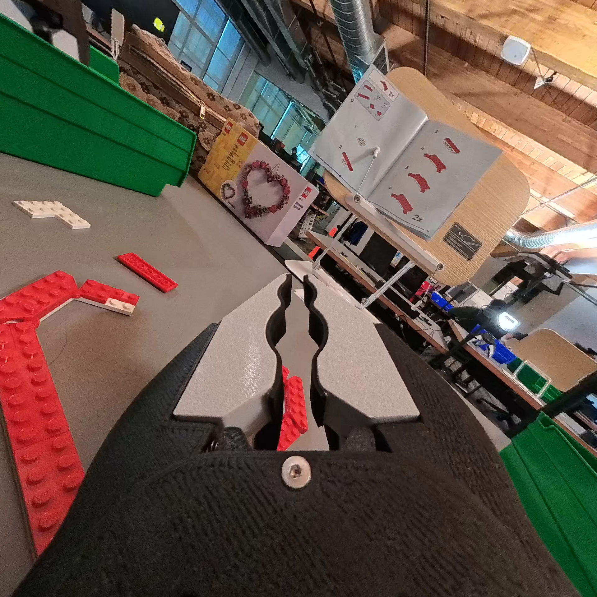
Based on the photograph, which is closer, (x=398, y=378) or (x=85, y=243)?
(x=398, y=378)

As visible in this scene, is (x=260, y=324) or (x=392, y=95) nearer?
(x=260, y=324)

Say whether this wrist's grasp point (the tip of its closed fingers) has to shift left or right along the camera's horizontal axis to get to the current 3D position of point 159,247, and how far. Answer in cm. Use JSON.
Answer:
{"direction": "left", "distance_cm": 14.6}

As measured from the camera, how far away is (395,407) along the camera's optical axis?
66 millimetres

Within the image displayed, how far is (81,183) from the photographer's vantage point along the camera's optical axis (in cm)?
26.5

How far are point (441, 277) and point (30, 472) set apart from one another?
1.724 feet

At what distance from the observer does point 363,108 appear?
404 millimetres

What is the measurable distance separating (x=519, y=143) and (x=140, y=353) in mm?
5858

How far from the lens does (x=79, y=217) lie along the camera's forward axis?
216mm

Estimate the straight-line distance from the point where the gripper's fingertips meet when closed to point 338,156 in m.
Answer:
0.34

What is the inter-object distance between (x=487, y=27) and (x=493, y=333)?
3.10m

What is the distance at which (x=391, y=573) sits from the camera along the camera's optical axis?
0.04m

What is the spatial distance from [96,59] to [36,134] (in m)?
0.24

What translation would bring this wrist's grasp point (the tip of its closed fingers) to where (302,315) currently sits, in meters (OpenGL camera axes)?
(0.006, -0.037, -0.198)

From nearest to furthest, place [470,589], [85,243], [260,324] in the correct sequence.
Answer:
[470,589] → [260,324] → [85,243]

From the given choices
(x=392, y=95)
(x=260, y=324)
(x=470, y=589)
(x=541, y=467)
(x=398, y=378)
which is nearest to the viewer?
(x=470, y=589)

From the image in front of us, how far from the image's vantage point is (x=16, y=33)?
0.576 feet

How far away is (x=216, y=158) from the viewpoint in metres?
0.53

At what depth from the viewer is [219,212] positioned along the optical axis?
470 millimetres

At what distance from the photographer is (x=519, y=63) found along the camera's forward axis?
246.8 cm

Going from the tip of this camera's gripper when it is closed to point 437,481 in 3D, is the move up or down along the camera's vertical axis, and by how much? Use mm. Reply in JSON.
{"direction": "down", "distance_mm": 49}

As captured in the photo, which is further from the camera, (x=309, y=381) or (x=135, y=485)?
(x=309, y=381)

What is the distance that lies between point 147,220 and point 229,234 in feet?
0.47

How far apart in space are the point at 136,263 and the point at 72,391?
123 millimetres

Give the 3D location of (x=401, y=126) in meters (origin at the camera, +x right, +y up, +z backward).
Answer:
(0.170, 0.284, -0.413)

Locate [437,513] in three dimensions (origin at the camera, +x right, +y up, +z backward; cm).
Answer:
(2.5, -3.8, -4.5)

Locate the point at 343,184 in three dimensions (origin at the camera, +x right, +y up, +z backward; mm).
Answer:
(75, 191, -419)
